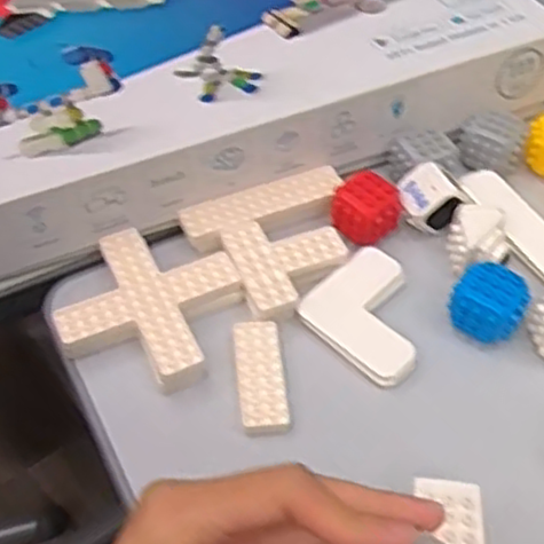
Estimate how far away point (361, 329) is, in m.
0.429
